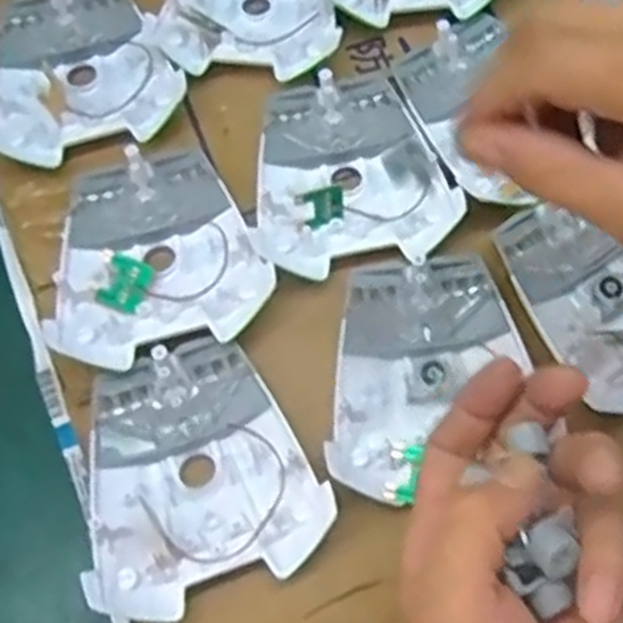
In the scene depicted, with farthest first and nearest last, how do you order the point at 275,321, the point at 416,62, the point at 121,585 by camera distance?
the point at 416,62
the point at 275,321
the point at 121,585

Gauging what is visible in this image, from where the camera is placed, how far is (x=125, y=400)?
0.422 meters

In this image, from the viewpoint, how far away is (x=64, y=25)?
492 millimetres

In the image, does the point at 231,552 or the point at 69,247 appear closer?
the point at 231,552

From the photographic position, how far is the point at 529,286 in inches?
17.17

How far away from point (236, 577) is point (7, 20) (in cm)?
31.9

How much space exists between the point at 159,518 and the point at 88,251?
0.133 m

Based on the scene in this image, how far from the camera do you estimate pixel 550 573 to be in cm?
30.5

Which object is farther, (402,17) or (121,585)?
(402,17)

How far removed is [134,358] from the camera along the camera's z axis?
41.9cm

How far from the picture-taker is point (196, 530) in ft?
1.320

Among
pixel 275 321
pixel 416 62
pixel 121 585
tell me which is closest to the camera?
pixel 121 585

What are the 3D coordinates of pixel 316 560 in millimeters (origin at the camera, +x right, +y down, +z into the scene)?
(3, 106, 396)

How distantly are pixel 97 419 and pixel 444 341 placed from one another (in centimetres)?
16.1

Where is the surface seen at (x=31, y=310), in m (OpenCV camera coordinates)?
(-0.136, -0.001, 0.455)

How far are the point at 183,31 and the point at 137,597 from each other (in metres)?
0.284

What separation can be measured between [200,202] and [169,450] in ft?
0.401

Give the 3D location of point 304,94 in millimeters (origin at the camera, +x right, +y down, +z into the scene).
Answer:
(-4, -115, 471)

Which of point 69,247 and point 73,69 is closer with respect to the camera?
point 69,247

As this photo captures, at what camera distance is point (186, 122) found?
0.482 meters

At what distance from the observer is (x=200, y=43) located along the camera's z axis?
0.480m

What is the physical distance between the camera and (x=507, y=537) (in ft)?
0.993

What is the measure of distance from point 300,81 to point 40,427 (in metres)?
0.216
